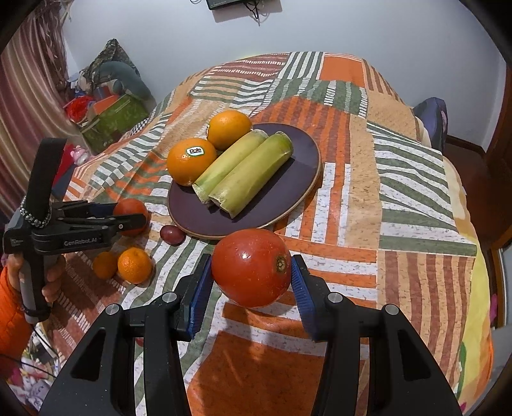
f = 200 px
Toward the dark purple round plate located at (292, 182), the round red tomato located at (251, 262) must move in the image in this vertical direction: up.
Pushing the round red tomato located at (251, 262) to the striped patchwork cloth located at (379, 228) moves it, in depth from the camera, farther
In this photo, the way the striped patchwork cloth located at (379, 228) must go, left or right, to reach the dark purple round plate located at (292, 182) is left.
The side of the image the striped patchwork cloth located at (379, 228) must move toward to reach the round red tomato located at (251, 262) is the left.
Pushing the round red tomato located at (251, 262) to the dark purple round plate located at (292, 182) moves it, in depth from the camera, farther
